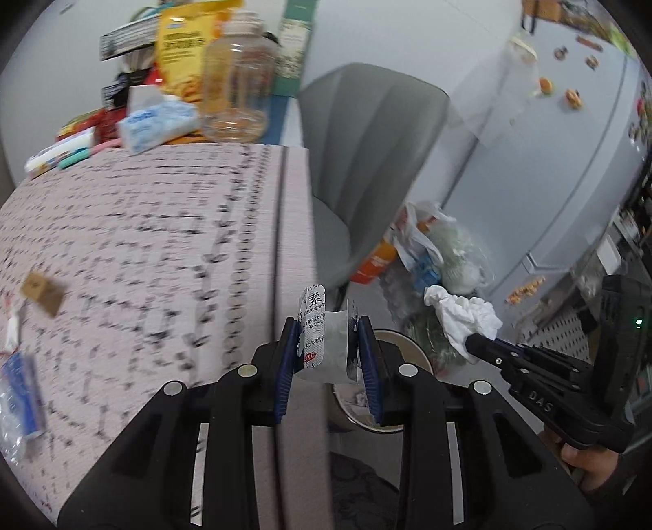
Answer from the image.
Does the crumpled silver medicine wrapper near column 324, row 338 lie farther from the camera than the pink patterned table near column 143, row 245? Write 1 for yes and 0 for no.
0
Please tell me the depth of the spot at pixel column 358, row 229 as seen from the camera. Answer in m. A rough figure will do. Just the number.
0.65
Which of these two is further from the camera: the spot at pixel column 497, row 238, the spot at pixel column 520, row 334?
spot at pixel column 520, row 334
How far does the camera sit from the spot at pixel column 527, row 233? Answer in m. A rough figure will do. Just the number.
0.63
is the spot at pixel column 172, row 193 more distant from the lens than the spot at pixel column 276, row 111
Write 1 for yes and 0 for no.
0
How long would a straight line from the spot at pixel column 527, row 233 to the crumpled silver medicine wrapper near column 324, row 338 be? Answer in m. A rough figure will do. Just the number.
0.86
